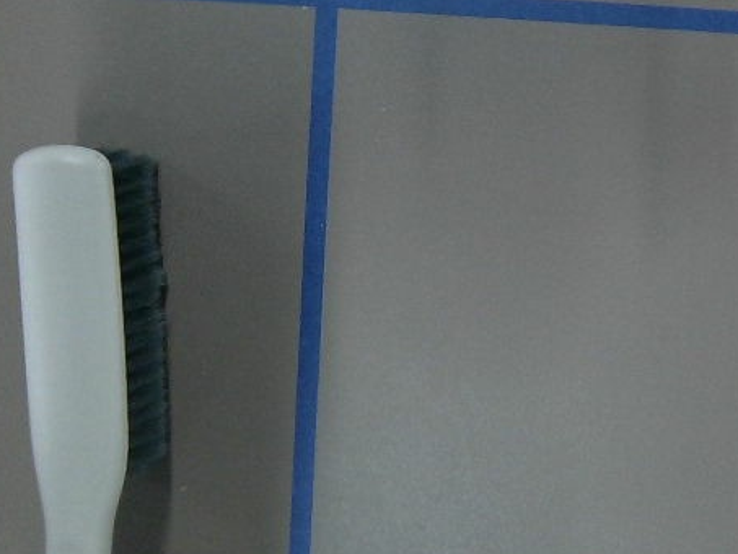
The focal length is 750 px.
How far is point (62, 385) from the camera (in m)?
0.30
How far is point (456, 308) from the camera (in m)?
0.35
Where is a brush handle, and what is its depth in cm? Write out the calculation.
Pixel: (62, 183)
Edge pixels: (30, 413), (126, 409)
Size in pixels = sqrt((126 - 30)**2 + (413 - 409)**2) = 96 px
True size ~ 3.7 cm
Depth = focal length * true size / size in pixels = 750 * 3.7 / 96 = 28.9 cm
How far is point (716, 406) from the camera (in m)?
0.36
